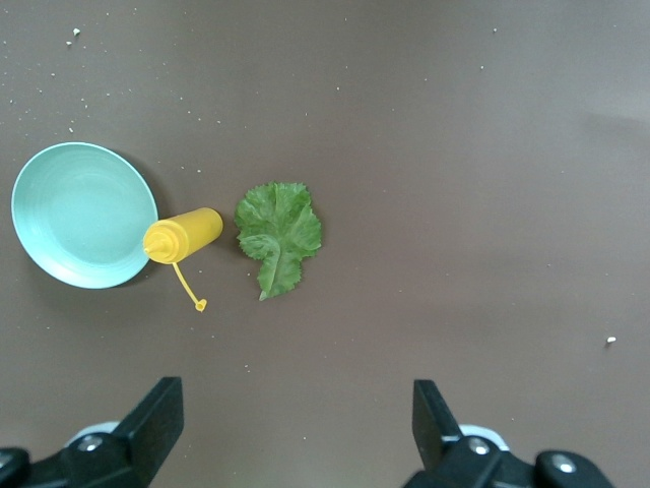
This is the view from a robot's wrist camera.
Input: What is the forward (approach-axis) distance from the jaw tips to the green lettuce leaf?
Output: Around 382 mm to go.
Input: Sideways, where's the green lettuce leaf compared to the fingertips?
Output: Just about 55 mm left.
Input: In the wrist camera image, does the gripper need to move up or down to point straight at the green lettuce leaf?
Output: Up, in the image.
